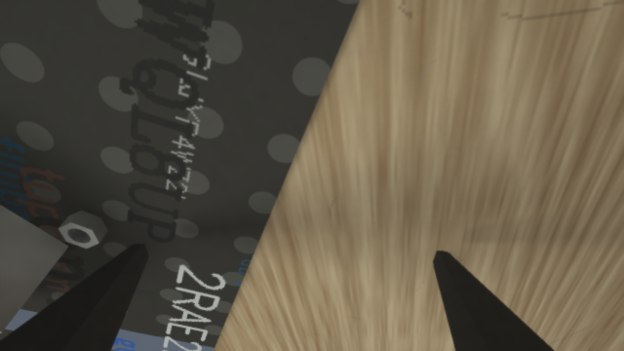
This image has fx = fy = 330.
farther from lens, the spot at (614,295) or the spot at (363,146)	the spot at (614,295)
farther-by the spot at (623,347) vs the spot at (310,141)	5 cm
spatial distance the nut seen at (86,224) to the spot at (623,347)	20 cm
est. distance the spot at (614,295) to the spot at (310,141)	12 cm
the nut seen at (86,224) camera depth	9 cm
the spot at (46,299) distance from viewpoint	13 cm
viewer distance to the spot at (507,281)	11 cm
